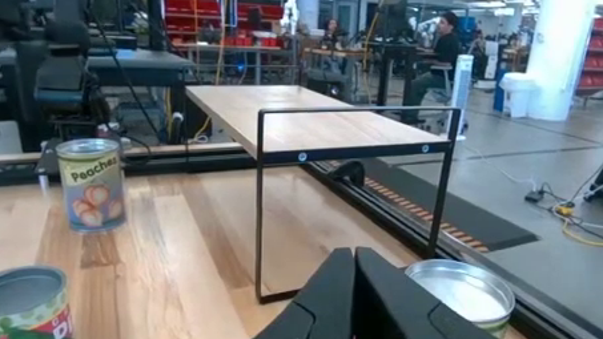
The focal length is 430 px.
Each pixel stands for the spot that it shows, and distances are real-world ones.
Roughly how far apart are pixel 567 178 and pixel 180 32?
11.798ft

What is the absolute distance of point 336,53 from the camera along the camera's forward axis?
4.135 meters

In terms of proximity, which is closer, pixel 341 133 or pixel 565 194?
pixel 341 133

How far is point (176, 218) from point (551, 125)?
486.7 centimetres

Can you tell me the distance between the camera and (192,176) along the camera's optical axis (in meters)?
0.721

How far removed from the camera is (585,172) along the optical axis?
3.576 meters

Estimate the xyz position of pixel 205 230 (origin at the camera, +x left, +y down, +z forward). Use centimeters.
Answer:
(11.7, 7.6, 53.0)

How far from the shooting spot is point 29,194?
2.019 feet

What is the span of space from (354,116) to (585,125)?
5026mm

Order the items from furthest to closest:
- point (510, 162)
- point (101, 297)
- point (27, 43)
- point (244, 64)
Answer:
point (244, 64) > point (510, 162) > point (27, 43) > point (101, 297)

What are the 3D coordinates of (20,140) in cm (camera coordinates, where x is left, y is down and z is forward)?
(62.4, -6.4, 97.4)

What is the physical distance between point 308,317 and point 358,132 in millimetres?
371

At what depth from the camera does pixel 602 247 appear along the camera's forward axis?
94.41 inches

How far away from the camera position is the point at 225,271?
44.5 cm

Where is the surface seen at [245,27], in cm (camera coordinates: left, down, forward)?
(53.8, -136.5, 427.2)

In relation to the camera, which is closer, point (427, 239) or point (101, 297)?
point (101, 297)

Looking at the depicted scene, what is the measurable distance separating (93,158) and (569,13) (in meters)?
4.441

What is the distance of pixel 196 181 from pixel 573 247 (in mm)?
2440

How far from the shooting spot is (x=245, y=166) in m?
0.771

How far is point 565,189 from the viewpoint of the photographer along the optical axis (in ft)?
10.531

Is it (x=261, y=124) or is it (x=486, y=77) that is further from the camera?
(x=486, y=77)

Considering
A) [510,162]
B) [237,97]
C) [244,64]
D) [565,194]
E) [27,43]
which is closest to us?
[27,43]

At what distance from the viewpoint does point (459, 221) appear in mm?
2639
